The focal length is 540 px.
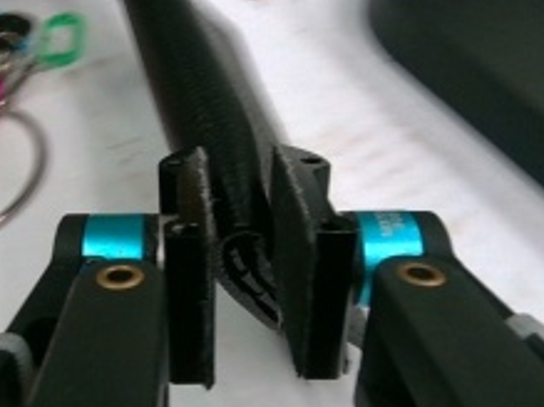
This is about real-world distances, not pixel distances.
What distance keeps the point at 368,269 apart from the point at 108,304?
4.2cm

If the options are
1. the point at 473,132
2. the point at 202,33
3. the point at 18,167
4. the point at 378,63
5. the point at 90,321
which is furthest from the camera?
the point at 378,63

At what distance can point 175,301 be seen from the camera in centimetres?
8.5

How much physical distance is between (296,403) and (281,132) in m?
0.12

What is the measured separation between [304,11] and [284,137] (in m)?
0.10

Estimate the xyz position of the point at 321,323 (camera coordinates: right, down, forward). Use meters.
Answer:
(0.008, 0.020, 0.090)

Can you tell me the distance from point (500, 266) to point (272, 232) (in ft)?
0.42

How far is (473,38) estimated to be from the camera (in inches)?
11.75

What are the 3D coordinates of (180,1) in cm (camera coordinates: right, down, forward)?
(-3.0, -6.4, 17.1)

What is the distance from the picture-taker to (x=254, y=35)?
0.958 ft

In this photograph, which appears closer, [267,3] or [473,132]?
[473,132]

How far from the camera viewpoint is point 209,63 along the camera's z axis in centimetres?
14.7

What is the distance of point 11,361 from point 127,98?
20.9cm

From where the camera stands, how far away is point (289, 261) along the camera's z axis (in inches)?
3.84

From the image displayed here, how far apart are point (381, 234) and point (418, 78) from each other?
19.4cm

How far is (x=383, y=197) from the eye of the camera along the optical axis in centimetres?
22.5

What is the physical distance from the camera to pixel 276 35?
0.29 meters

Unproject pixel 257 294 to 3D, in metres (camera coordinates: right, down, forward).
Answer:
(-0.004, 0.020, 0.119)

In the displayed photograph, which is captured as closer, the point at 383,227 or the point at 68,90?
the point at 383,227

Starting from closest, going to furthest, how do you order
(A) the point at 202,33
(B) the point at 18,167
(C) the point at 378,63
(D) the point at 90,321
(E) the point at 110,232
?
(D) the point at 90,321
(E) the point at 110,232
(A) the point at 202,33
(B) the point at 18,167
(C) the point at 378,63

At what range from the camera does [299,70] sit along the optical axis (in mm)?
275

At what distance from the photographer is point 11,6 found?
30.4cm

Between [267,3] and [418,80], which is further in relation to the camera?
[267,3]
